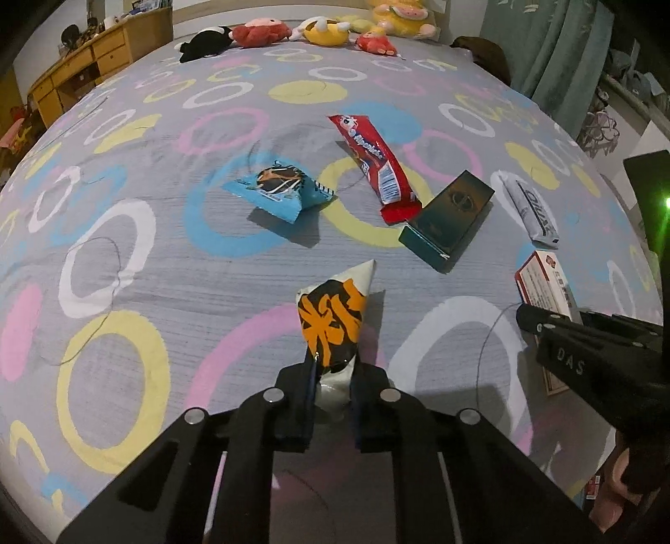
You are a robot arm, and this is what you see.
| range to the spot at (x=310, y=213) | 6.7 inches |
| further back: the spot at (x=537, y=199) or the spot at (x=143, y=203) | the spot at (x=537, y=199) |
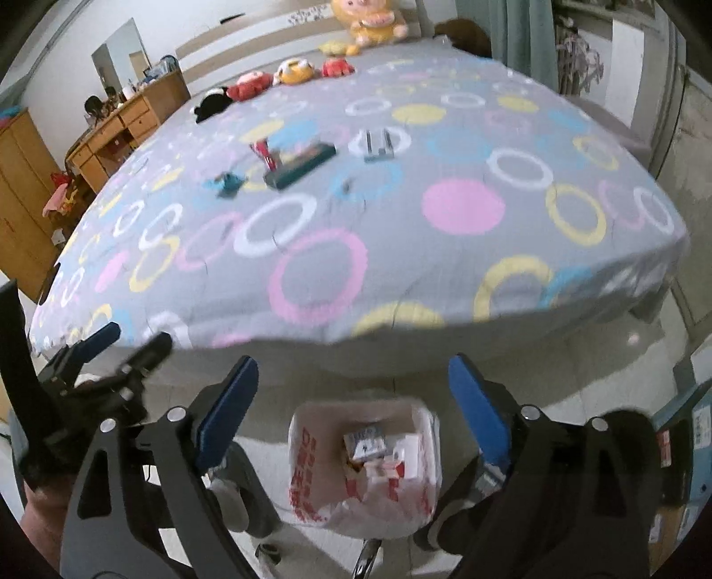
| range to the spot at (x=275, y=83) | 33.6 inches |
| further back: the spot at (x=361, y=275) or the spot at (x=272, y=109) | the spot at (x=272, y=109) |
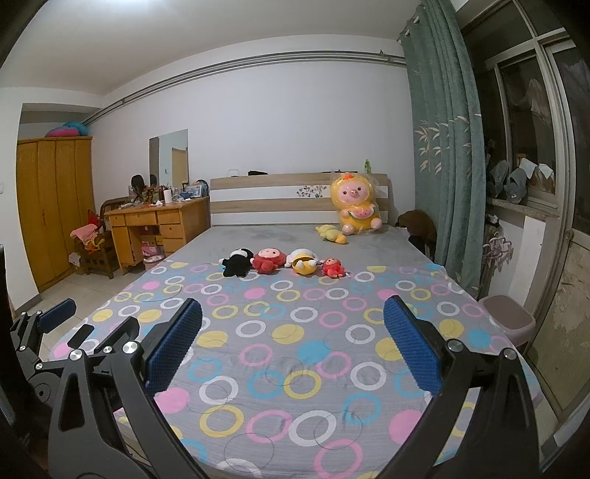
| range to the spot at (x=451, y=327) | 25.3 inches |
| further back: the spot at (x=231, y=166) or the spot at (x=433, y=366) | the spot at (x=231, y=166) |
